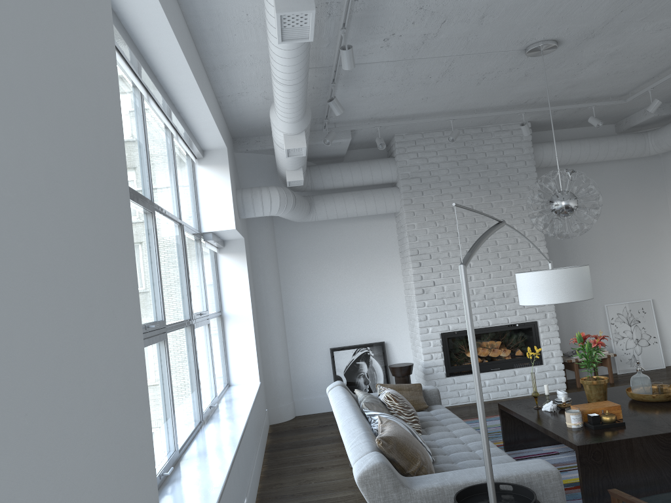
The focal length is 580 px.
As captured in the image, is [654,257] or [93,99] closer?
[93,99]

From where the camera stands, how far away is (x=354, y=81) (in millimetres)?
4932

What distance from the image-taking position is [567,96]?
20.1 feet

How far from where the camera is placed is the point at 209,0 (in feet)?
10.9

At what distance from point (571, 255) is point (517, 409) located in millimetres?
3623

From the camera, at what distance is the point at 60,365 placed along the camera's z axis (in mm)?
1140

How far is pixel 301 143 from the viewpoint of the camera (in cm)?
441

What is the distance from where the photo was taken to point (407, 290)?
23.3ft

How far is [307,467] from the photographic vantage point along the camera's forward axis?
501 centimetres

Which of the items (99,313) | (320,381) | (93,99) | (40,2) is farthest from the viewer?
(320,381)

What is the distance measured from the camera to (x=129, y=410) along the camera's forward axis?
5.08 ft

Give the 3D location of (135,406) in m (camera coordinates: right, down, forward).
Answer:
(-0.55, 0.43, 1.61)

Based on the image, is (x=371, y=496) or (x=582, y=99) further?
(x=582, y=99)

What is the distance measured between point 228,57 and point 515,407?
343cm

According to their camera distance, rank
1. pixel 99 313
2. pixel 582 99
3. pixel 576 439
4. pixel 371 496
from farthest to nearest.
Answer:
pixel 582 99
pixel 576 439
pixel 371 496
pixel 99 313

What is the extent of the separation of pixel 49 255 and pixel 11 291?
7.1 inches

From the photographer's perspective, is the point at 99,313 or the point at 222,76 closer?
the point at 99,313

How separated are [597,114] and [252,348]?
195 inches

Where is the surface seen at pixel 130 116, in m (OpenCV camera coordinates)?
(-7.90, -5.22, 22.43)

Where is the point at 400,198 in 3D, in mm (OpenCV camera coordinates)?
(772, -633, 6885)

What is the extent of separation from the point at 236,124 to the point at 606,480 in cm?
435

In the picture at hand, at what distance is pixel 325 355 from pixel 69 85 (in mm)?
6099

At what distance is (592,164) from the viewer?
7.63m
